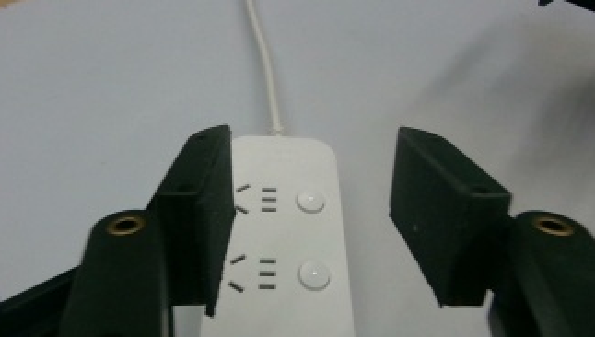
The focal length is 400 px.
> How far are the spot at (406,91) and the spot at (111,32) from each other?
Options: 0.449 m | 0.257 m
0.257 m
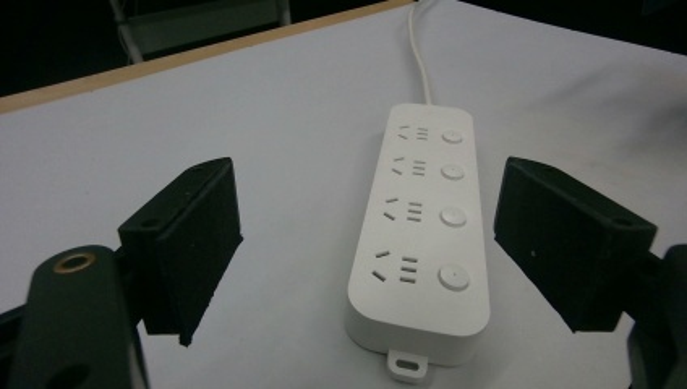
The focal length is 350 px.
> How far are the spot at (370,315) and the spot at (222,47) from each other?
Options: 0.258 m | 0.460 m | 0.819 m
0.460 m
